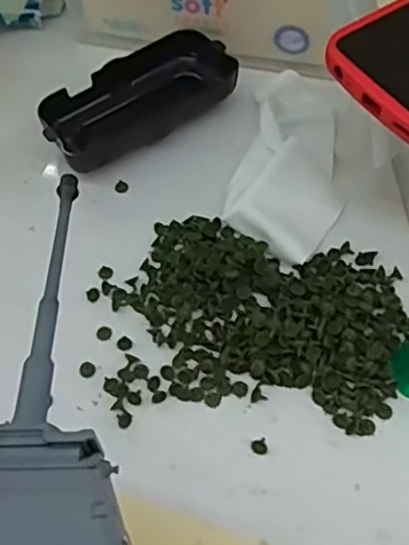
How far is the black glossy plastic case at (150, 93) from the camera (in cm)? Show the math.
Endpoints: (48, 141), (223, 43)
Actual span: about 11.3 cm
Span in pixels = sqrt((223 - 48)^2 + (141 - 43)^2) = 201 px
Focal length: about 660 px
Depth = focal length * actual span / span in pixels = 660 * 11.3 / 201 = 37.1 cm
